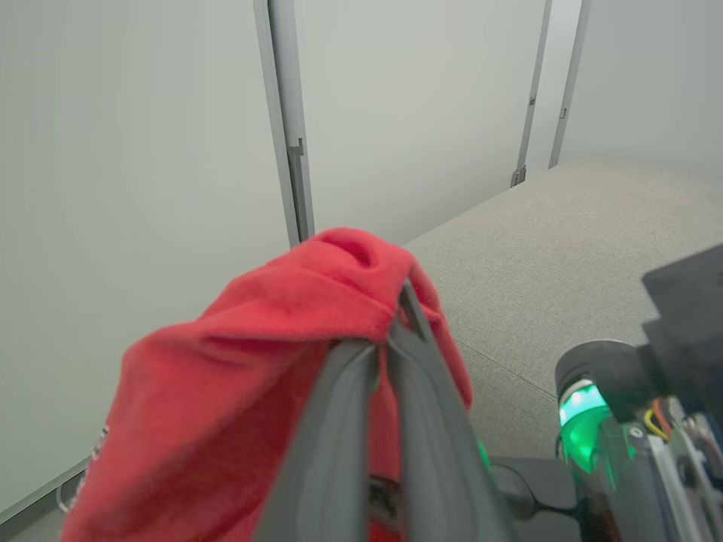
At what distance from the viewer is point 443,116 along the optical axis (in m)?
1.004

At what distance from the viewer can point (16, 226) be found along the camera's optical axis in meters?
0.474

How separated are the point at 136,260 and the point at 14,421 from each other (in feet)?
0.926

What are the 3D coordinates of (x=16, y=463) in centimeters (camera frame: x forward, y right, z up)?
(56.6, -51.5, -28.8)

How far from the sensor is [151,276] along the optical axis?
0.620 metres

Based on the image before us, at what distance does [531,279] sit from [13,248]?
0.682 m

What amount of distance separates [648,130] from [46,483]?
1.703m

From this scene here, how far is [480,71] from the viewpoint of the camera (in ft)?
3.417

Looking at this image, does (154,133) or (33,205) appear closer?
(33,205)

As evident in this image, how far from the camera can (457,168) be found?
45.60 inches

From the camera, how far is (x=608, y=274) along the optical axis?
50.0 cm

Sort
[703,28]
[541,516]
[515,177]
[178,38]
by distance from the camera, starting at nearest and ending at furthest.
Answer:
[541,516] → [178,38] → [703,28] → [515,177]

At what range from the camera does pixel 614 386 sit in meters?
0.075

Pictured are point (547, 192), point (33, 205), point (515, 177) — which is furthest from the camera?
point (515, 177)

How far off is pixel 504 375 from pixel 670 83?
1.175 metres

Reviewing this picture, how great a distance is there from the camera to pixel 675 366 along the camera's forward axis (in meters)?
0.064

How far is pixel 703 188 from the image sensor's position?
0.823 m

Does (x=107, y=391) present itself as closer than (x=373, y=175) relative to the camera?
Yes

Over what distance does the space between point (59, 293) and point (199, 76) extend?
1.220ft

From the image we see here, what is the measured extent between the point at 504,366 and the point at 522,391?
3.2 centimetres

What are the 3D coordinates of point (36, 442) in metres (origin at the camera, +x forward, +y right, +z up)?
(0.578, -0.491, -0.260)

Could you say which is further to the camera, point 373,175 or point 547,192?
point 373,175

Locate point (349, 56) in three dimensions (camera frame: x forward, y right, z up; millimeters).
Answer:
(724, -23, 431)
